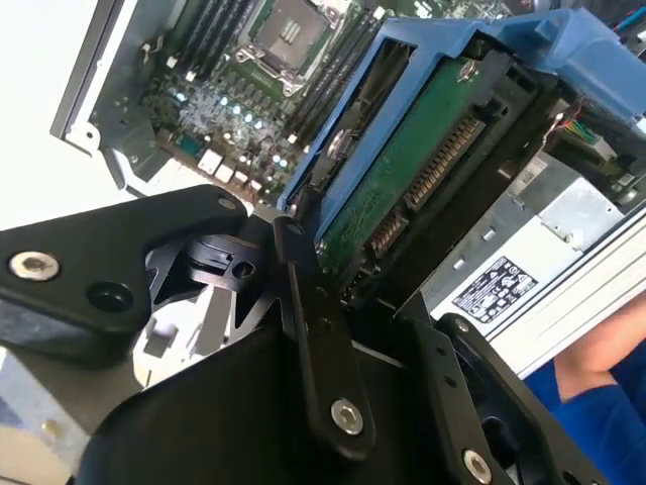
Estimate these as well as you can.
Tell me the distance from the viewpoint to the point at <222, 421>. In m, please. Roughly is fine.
0.06 meters.
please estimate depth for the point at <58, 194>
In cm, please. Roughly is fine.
49 centimeters.
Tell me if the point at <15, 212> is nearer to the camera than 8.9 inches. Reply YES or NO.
NO.
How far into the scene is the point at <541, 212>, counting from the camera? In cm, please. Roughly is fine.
33 centimeters.
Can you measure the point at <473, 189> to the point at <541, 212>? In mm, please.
273 millimeters.
